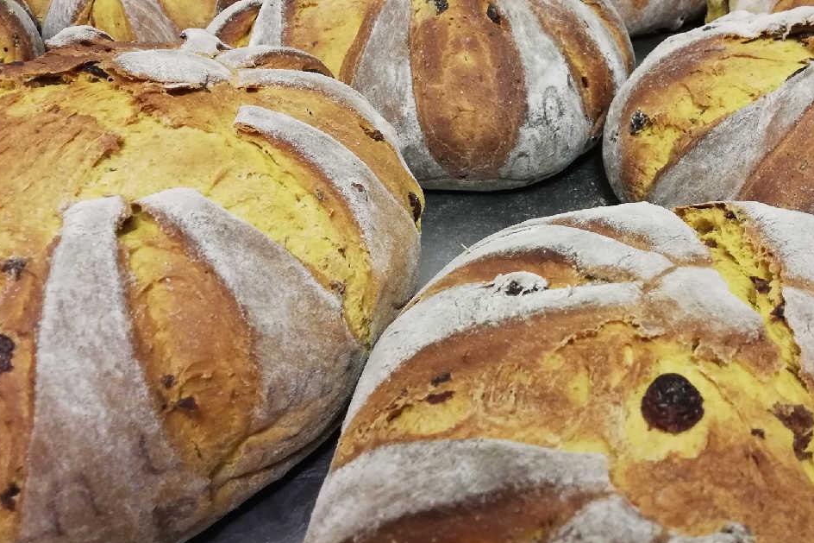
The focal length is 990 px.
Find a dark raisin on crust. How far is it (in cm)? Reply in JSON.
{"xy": [672, 404], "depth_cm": 29.7}
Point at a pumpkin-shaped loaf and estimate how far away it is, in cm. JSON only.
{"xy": [447, 47], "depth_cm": 46.6}
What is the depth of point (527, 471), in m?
0.285
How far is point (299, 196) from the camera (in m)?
0.378
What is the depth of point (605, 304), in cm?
31.7
